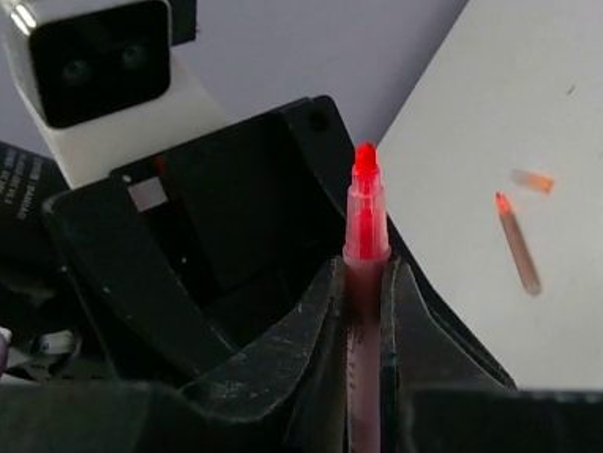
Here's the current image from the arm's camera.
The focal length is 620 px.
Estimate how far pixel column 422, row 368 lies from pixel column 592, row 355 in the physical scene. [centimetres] Roughly 39.8 cm.
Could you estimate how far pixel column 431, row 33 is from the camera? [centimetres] Roughly 72.3 cm.
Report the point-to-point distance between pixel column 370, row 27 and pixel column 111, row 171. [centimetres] Roughly 55.4 cm.
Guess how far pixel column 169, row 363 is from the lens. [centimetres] Roughly 17.5 cm.
